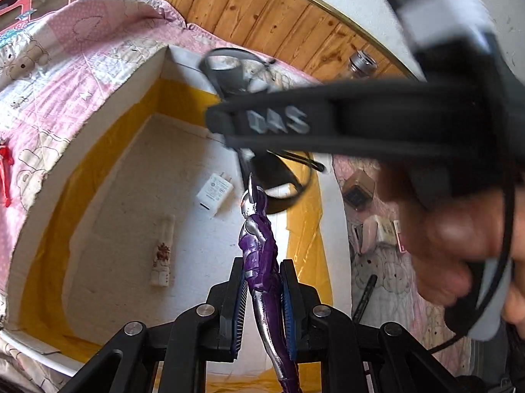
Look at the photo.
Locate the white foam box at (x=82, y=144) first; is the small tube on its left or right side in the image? right
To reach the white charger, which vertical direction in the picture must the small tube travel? up
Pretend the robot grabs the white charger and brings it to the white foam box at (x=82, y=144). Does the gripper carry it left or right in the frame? left
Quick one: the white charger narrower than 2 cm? no
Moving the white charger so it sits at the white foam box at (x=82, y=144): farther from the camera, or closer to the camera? closer
